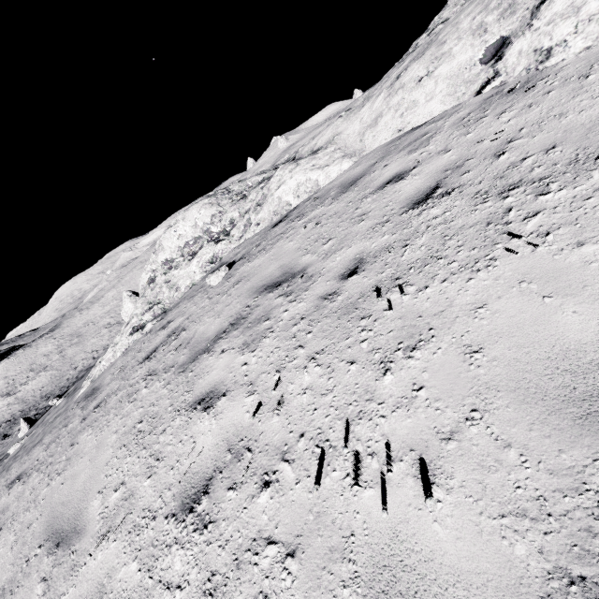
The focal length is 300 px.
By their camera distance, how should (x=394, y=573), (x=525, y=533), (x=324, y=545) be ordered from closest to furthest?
1. (x=525, y=533)
2. (x=394, y=573)
3. (x=324, y=545)

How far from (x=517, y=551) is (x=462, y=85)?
6643 mm

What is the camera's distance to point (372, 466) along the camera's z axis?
200 cm

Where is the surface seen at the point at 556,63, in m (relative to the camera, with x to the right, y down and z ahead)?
(3.47, -3.20, 4.05)

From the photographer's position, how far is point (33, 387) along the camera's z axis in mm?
48250

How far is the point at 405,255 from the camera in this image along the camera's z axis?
10.5 feet

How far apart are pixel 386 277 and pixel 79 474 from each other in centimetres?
509

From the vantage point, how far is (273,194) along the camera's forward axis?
8.21 meters

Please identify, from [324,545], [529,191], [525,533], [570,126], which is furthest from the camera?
[570,126]

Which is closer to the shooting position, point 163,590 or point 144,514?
point 163,590

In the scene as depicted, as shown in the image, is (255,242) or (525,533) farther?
(255,242)

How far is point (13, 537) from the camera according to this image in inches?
171

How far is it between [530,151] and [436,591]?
3839 millimetres

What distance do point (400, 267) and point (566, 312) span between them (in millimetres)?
1463

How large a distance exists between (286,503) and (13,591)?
400cm

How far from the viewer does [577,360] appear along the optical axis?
1691mm

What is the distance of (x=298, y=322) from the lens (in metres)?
3.58

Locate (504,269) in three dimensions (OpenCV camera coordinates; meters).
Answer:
(1.60, -0.24, 2.35)

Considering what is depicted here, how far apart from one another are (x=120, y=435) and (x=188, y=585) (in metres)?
2.75

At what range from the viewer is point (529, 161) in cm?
304

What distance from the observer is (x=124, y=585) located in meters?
2.63

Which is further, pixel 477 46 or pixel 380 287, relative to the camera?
pixel 477 46

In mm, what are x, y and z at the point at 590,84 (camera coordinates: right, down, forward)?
(3184, -2353, 3281)
